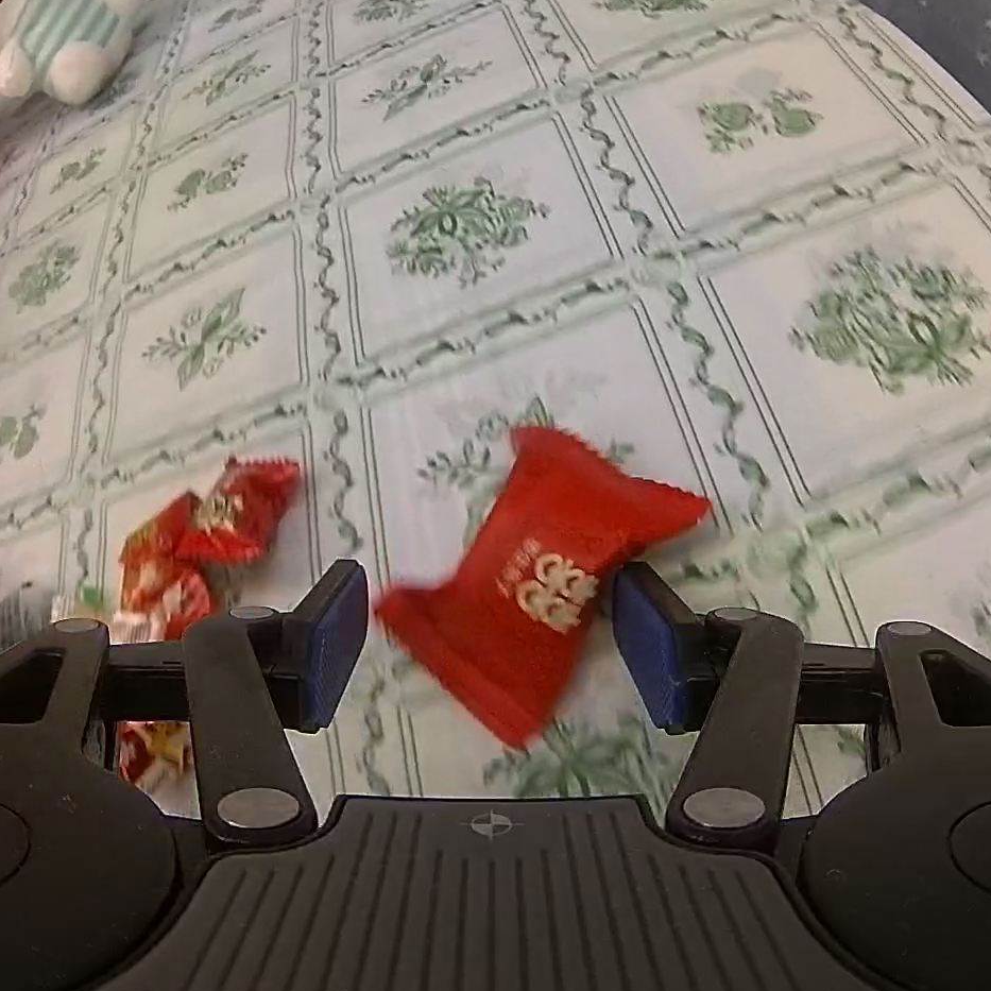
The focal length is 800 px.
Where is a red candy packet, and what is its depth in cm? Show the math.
Pixel: (500, 634)
Endpoints: (444, 686), (612, 466)
Apparent span = √((612 − 444)² + (686 − 466)²) = 277 px
Real span ≈ 6.0 cm
Distance from the camera = focal length × real span / apparent span = 800 × 6.0 / 277 = 17.3 cm
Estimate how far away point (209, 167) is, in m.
0.33
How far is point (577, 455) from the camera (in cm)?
17.6
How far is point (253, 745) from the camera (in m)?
0.07
